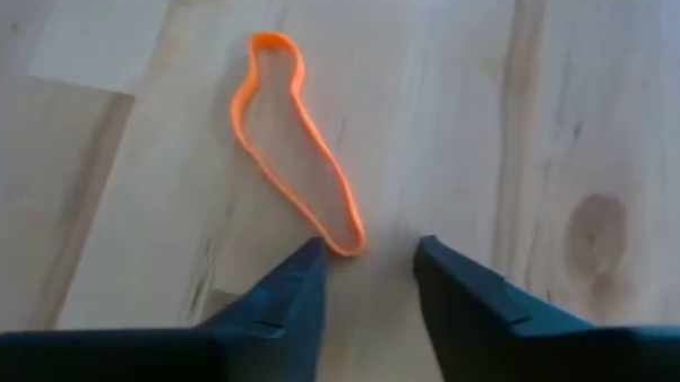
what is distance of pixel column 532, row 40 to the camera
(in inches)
roughly 4.6 inches

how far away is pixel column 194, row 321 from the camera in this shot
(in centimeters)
roughly 10.5 centimeters

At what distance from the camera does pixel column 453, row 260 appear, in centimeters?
roughly 8.5 centimeters

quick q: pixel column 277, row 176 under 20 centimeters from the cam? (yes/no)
yes

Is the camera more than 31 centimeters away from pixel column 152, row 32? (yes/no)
no

